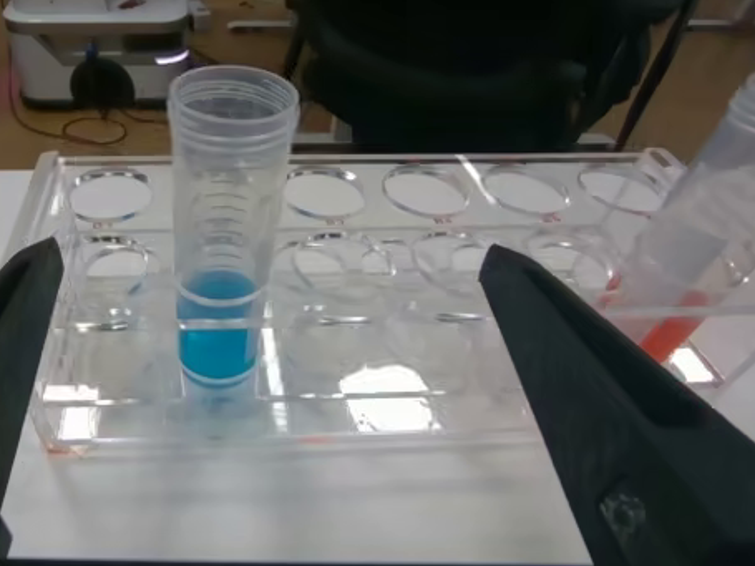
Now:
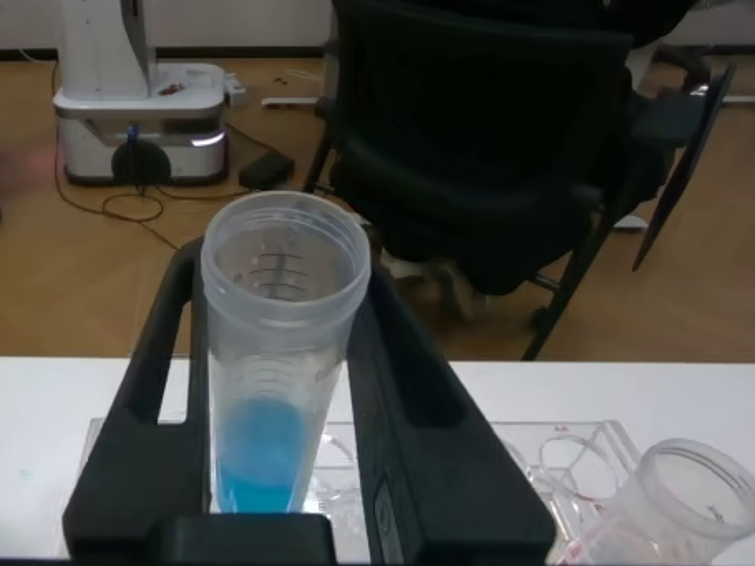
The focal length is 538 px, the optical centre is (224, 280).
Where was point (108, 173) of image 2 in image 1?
[67, 95]
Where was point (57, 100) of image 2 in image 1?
[7, 13]
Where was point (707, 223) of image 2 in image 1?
[670, 140]
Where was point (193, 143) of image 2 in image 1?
[156, 61]
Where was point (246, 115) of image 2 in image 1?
[211, 38]
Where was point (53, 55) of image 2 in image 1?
out of view
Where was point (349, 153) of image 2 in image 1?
[323, 47]
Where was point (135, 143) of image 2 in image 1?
[94, 61]
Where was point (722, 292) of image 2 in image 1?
hidden
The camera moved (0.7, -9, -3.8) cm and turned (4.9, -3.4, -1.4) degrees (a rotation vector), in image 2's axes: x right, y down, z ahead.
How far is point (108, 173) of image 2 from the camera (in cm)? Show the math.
In image 1: (67, 95)
Lens distortion: small
Corrected for the turn = (67, 95) rotated by (-4.9, 3.4, 1.4) degrees = (108, 144)
Shift in y = 144 - 173 = -29 px
Pixels from centre = 144 - 280 = -136 px
Depth = (focal length * move down - pixels from centre * move ahead) / shift = (538 * (-9) - (-136) * (-3.8)) / (-29) = (-4842 - 516.8) / (-29) = -5358.8 / (-29) = 184.8 cm
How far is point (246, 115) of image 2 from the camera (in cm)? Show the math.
In image 1: (211, 38)
Lens distortion: small
Corrected for the turn = (211, 38) rotated by (-4.9, 3.4, 1.4) degrees = (248, 91)
Shift in y = 91 - 115 = -24 px
Pixels from centre = 91 - 280 = -189 px
Depth = (focal length * move down - pixels from centre * move ahead) / shift = (538 * (-9) - (-189) * (-3.8)) / (-24) = (-4842 - 718.2) / (-24) = -5560.2 / (-24) = 231.7 cm
